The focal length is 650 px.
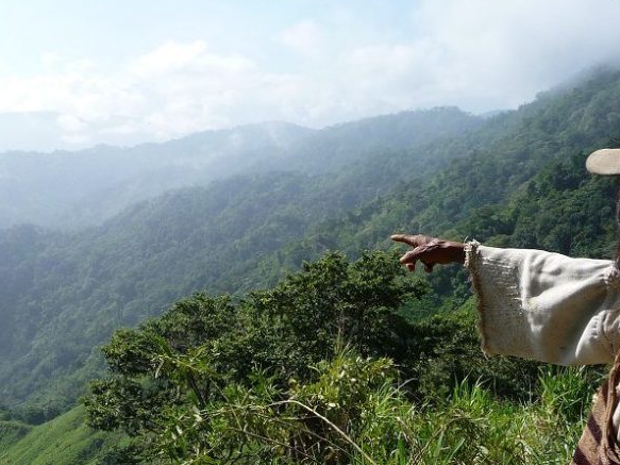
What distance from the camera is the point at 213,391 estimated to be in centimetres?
315

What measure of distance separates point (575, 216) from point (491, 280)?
49.2 metres

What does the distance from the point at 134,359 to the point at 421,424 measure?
15.8 m

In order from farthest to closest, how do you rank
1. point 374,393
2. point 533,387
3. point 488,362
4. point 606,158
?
point 488,362
point 533,387
point 374,393
point 606,158

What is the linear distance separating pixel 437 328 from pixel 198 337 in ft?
24.6

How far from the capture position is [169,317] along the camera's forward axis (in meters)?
20.5

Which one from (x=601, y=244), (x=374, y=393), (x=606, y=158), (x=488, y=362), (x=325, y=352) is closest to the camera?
(x=606, y=158)

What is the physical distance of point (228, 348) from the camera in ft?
56.4

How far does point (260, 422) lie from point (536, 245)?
4770 centimetres

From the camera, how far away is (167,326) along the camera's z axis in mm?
20188

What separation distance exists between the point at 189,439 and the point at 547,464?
4.75ft

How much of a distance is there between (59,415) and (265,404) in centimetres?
6462

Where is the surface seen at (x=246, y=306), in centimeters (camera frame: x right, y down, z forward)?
(-216, 252, 2156)

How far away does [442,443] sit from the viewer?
259 cm

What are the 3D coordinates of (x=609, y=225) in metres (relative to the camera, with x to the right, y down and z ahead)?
(17.39, -0.34, 39.32)

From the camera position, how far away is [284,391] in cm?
319

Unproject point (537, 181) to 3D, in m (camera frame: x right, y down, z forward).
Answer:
(20.60, -4.51, 61.24)

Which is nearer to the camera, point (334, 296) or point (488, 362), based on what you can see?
point (488, 362)

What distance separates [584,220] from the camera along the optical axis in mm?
46652

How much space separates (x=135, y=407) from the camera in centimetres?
1846

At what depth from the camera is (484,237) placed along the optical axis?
4929 cm

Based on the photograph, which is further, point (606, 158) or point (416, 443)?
point (416, 443)

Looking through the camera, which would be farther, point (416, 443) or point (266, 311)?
point (266, 311)
